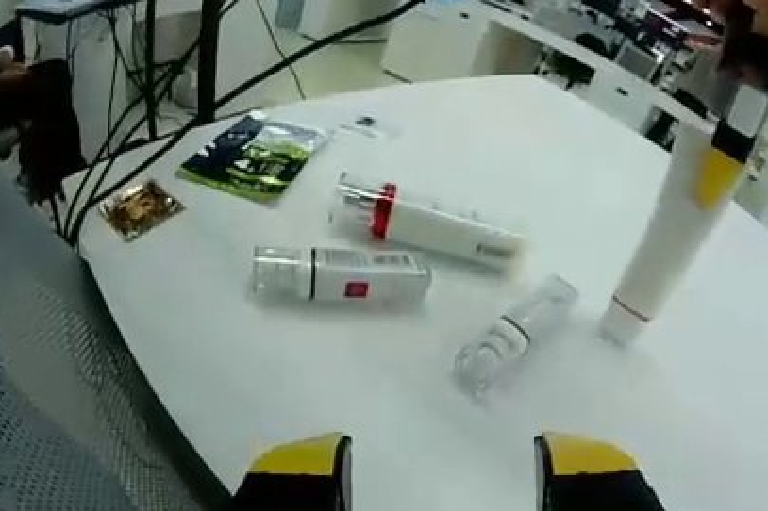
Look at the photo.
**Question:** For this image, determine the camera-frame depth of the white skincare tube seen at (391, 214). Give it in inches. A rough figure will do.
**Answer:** 12 inches

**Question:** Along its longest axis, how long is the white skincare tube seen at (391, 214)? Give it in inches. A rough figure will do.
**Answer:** 6 inches

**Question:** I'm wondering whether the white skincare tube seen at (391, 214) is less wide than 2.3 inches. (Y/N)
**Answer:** Y

